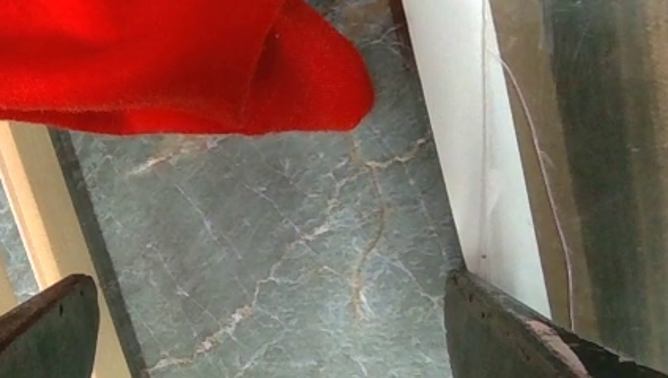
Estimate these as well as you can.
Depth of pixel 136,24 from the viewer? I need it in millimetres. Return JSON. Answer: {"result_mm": 111}
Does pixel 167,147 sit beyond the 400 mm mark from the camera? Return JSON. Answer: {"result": false}
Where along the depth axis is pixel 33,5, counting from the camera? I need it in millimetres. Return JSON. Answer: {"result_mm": 116}
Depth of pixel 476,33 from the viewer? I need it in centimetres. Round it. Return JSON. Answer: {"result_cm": 14}
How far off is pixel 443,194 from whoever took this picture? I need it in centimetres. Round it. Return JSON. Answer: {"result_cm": 15}
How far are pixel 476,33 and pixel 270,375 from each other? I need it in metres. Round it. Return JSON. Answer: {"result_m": 0.11}
